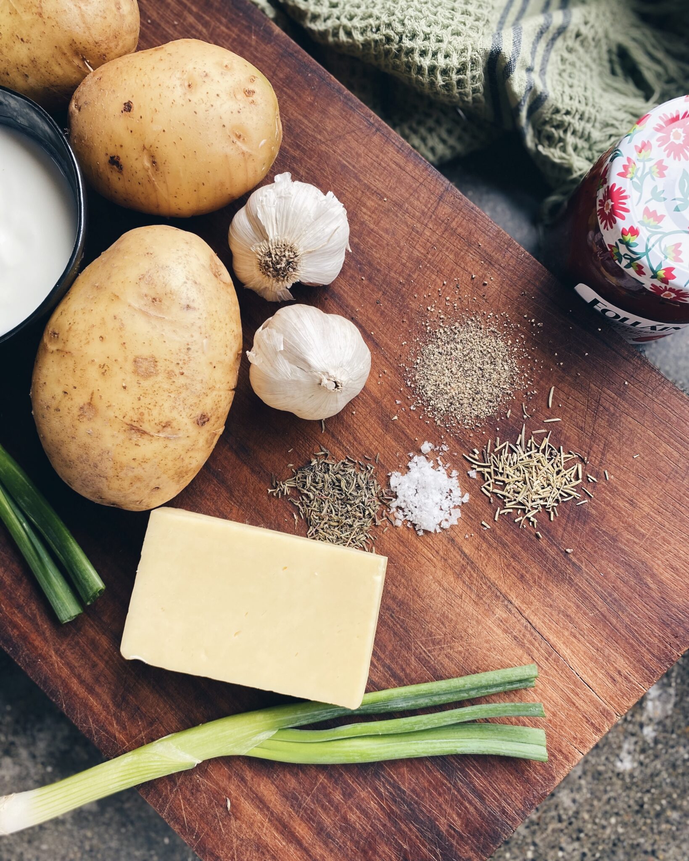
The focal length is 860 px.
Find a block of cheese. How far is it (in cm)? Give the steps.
Location: (253, 606)
Opposite edges: (137, 578), (372, 635)
Size in pixels = sqrt((372 - 137)^2 + (635 - 578)^2) = 242 px
Physical size ≈ 9.8 cm
Depth = focal length * physical size / size in pixels = 860 * 9.8 / 242 = 34.8 cm
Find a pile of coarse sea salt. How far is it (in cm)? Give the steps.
Location: (426, 493)
Opposite edges: (426, 442), (426, 531)
Size in pixels = 531 - 442 = 89 px
Physical size ≈ 3.9 cm
Depth = focal length * physical size / size in pixels = 860 * 3.9 / 89 = 37.7 cm
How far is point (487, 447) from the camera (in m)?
0.376
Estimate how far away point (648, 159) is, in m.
0.330
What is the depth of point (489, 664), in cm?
37.2
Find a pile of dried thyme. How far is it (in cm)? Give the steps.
Location: (336, 498)
Opposite edges: (273, 475), (381, 523)
Size in pixels = sqrt((381 - 273)^2 + (523 - 475)^2) = 118 px
Physical size ≈ 5.1 cm
Depth = focal length * physical size / size in pixels = 860 * 5.1 / 118 = 37.2 cm
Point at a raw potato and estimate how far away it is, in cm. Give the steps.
Location: (139, 369)
Opposite edges: (103, 504), (178, 230)
Size in pixels = sqrt((178 - 103)^2 + (504 - 230)^2) = 284 px
Physical size ≈ 10.8 cm
Depth = focal length * physical size / size in pixels = 860 * 10.8 / 284 = 32.7 cm
